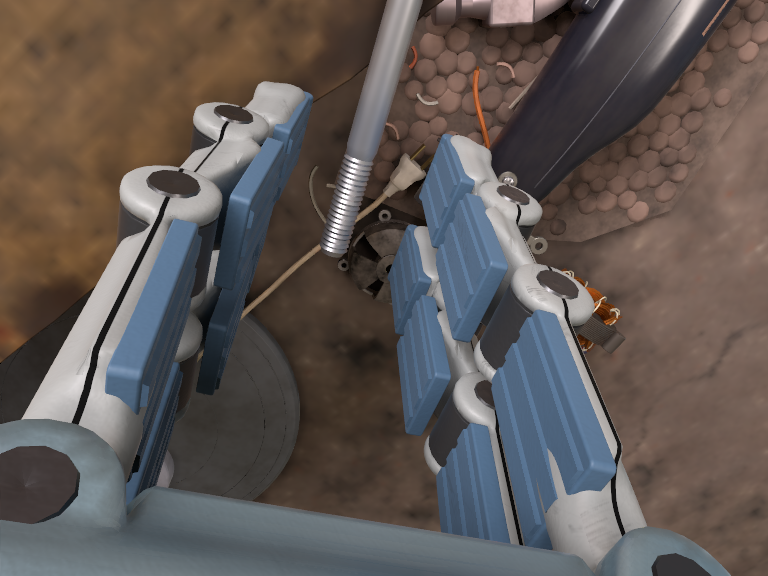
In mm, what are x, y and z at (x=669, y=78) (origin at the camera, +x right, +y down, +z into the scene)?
(198, -145, 415)

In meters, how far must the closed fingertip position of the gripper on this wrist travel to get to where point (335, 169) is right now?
0.356

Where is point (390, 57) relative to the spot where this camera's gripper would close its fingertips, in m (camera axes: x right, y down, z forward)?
(0.011, -0.040, -0.007)

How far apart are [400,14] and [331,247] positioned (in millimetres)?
60

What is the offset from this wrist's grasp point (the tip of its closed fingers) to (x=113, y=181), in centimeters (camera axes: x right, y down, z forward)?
(-6.1, -1.3, 0.9)

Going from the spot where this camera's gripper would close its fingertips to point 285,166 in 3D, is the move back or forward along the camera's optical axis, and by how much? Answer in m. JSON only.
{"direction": "back", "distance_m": 0.018}

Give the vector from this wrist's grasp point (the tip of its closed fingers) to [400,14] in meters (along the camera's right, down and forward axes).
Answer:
(0.013, -0.048, -0.010)

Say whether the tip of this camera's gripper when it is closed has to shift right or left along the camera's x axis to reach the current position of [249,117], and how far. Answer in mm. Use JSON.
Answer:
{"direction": "left", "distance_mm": 18}

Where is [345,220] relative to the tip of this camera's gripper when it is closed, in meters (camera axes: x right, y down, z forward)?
(-0.001, -0.003, 0.010)

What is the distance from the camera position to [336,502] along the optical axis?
652mm

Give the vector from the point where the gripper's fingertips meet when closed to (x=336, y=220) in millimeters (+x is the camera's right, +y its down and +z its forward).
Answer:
(-3, -3, 11)

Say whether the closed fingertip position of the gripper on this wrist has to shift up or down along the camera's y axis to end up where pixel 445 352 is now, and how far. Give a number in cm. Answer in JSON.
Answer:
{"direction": "down", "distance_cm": 2.8}

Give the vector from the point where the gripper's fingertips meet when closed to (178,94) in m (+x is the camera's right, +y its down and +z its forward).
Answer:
(-0.042, -0.033, 0.001)

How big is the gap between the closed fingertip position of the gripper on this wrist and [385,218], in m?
0.367

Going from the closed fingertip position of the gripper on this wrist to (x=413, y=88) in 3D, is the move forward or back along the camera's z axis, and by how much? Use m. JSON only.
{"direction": "forward", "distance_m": 0.317}

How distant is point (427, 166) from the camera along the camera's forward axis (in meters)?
0.495

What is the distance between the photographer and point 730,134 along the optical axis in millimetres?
506

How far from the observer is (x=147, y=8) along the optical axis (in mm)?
140
